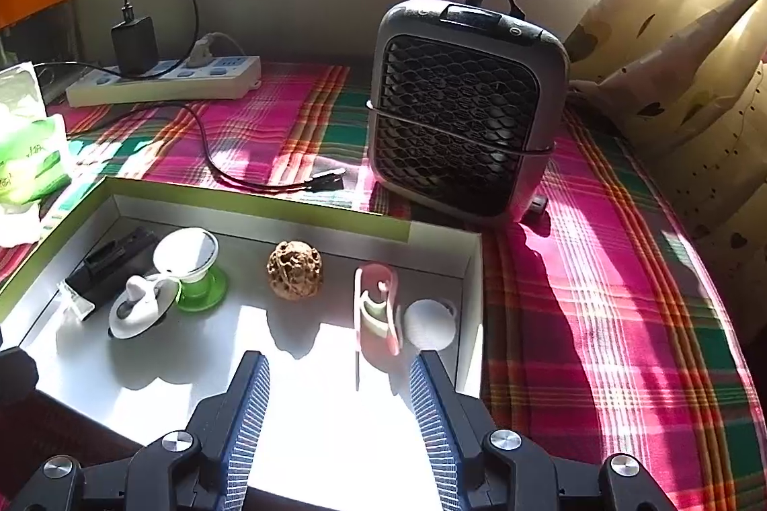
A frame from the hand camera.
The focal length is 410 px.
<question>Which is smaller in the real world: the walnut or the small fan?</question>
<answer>walnut</answer>
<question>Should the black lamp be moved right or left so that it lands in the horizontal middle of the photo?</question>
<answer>right</answer>
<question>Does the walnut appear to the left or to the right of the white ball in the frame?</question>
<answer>left</answer>
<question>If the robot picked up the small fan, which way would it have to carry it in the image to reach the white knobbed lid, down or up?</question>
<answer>down</answer>
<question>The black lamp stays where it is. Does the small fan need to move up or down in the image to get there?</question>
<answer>down</answer>
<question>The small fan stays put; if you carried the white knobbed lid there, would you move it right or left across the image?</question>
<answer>right</answer>
